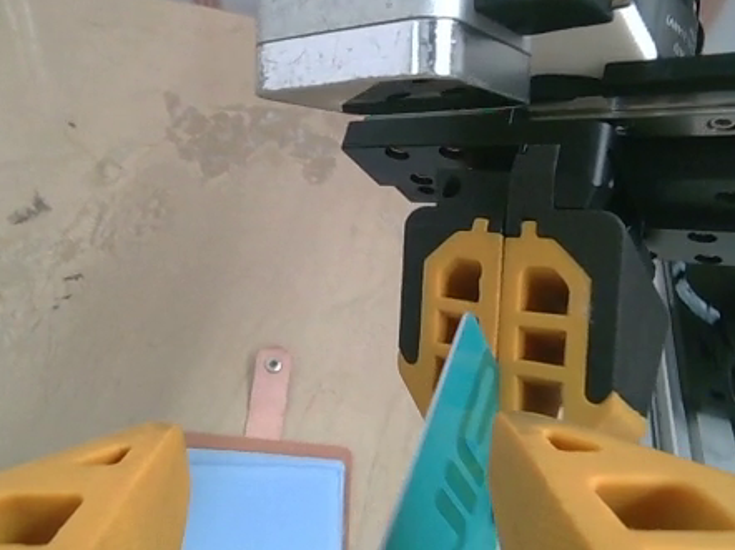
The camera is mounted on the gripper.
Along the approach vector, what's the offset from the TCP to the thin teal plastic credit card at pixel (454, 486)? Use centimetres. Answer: 2.0 centimetres
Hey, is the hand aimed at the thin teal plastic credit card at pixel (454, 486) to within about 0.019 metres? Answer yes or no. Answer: no
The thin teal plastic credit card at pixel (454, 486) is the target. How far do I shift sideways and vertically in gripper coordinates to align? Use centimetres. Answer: 2.4 centimetres right, 3.2 centimetres down
